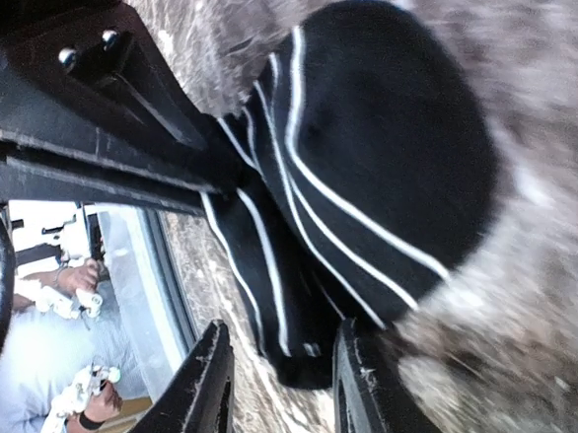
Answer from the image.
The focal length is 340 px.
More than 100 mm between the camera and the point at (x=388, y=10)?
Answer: no
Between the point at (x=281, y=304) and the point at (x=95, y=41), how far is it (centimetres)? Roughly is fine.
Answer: 9 cm
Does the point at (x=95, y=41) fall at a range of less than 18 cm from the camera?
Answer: yes
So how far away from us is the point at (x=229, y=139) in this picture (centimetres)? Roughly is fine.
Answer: 11 cm
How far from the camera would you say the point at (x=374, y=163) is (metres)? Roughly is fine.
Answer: 0.07 m
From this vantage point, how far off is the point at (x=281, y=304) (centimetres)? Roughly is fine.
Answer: 9 cm
